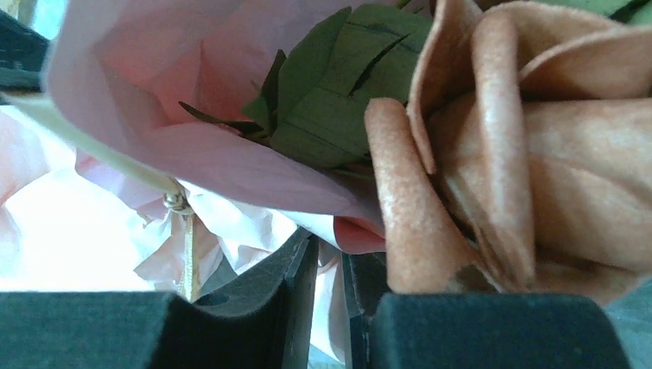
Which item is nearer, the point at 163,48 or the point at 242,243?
the point at 163,48

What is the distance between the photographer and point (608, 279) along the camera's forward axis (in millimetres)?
78

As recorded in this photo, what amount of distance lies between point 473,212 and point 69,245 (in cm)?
21.3

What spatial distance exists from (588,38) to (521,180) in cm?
3.0

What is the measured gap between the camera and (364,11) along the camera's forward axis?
0.391 ft

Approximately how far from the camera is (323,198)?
11.2 cm

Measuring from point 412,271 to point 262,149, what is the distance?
0.227ft

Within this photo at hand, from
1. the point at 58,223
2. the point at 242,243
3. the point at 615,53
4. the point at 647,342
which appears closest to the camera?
the point at 615,53

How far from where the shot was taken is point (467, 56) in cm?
8.9

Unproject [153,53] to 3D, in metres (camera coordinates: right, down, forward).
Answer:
(-0.052, -0.040, 0.117)

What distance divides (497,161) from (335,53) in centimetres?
6.8

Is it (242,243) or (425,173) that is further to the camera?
(242,243)

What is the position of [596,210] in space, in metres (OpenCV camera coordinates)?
(0.053, 0.005, 0.072)

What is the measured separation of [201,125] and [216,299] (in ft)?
0.22

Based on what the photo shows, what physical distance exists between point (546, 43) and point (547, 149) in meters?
0.02

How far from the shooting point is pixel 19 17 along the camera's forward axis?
270mm

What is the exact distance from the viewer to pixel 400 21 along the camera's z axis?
112 millimetres

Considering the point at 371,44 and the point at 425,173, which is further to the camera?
the point at 371,44

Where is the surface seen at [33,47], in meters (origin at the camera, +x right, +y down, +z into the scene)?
(-0.086, -0.041, 0.115)

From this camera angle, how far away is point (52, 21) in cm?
25.1

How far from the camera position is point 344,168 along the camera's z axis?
0.12 metres

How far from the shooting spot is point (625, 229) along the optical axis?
0.227 feet

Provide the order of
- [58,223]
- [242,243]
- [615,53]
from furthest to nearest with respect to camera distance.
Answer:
1. [58,223]
2. [242,243]
3. [615,53]
